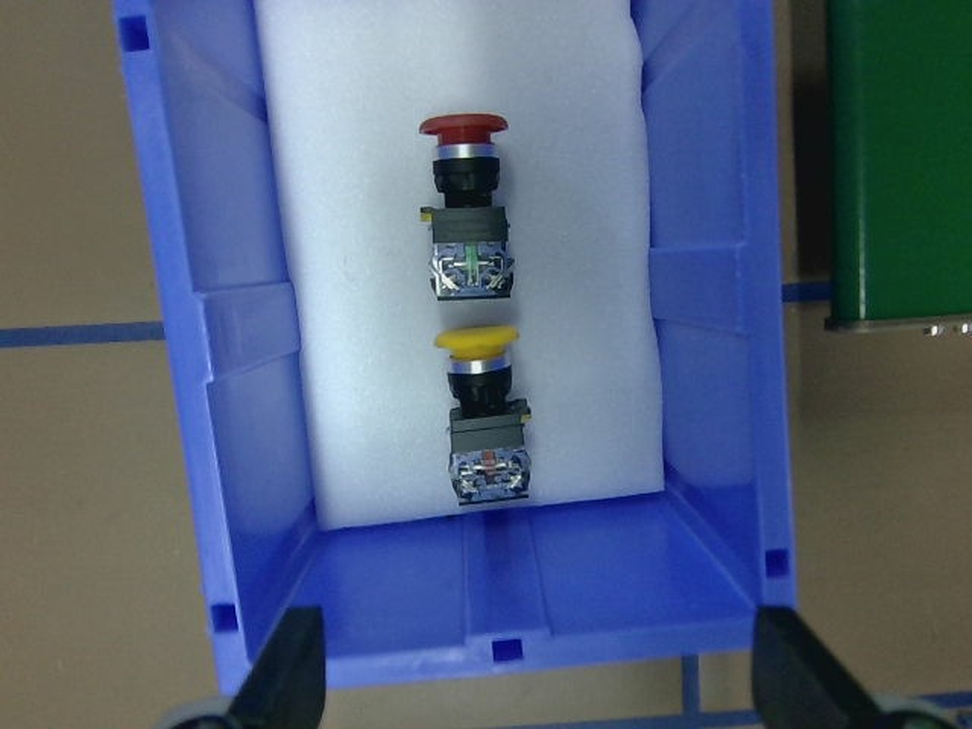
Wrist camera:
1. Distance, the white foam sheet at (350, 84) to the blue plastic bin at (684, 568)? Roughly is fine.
0.25 metres
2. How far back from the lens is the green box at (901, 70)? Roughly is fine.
0.29 metres
